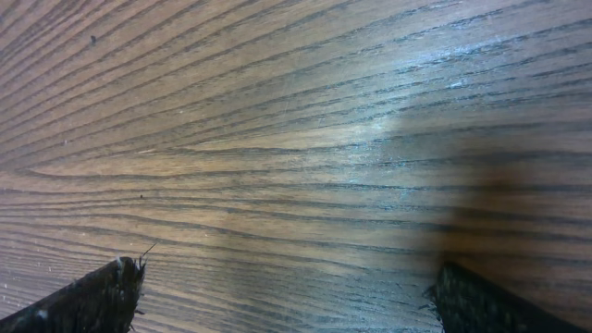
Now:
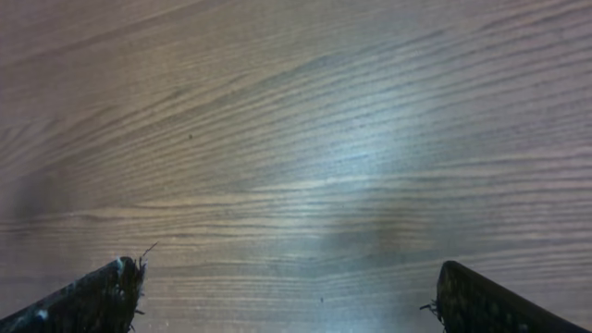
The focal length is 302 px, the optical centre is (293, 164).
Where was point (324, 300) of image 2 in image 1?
out of view
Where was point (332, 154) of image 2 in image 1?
[388, 52]
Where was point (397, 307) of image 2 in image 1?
out of view
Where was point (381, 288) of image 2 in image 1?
out of view
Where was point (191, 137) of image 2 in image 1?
[93, 40]
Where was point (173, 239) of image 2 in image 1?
[82, 234]
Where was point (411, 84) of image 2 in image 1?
out of view
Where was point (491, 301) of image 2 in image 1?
on the gripper
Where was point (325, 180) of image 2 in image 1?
[365, 127]
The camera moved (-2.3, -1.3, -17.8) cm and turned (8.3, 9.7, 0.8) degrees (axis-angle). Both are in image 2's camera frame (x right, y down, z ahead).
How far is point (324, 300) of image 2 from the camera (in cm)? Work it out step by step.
Match in image 1: out of view, so can't triangulate
Depth by eye: about 28.1 cm
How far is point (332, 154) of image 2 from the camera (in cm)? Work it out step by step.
Match in image 1: (388, 52)
Lens distortion: small
Corrected for the turn = (388, 52) rotated by (-8.3, -9.7, -0.8) degrees = (330, 102)
Shift in y = 102 - 154 = -52 px
Pixels from centre = 102 - 164 = -62 px
Depth = (focal length * move down - pixels from centre * move ahead) / shift = (302 * (-1.3) - (-62) * (-17.8)) / (-52) = (-392.6 - 1103.6) / (-52) = -1496.2 / (-52) = 28.8 cm
